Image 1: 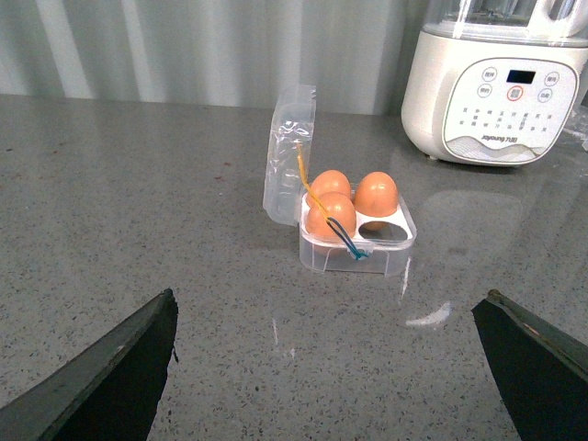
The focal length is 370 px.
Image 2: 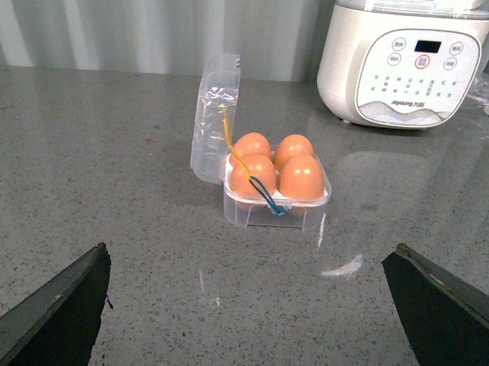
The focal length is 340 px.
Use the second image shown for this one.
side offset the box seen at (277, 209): Right 44 mm
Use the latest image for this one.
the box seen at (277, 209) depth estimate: 295 mm
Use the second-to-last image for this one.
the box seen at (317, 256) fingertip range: 209 mm
